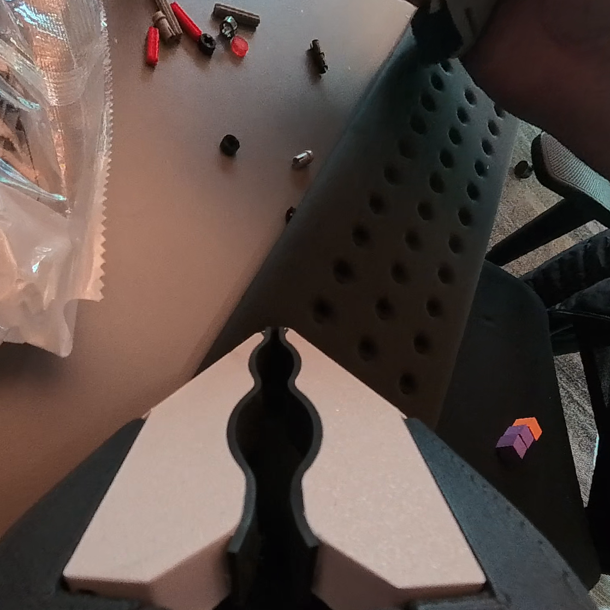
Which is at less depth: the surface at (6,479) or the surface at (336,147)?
The surface at (6,479).
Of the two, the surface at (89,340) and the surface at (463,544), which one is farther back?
The surface at (89,340).
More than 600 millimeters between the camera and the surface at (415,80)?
No.
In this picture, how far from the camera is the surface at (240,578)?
~65 millimeters.
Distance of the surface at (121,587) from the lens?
~55 millimeters.
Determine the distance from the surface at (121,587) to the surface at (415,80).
~272 millimeters.
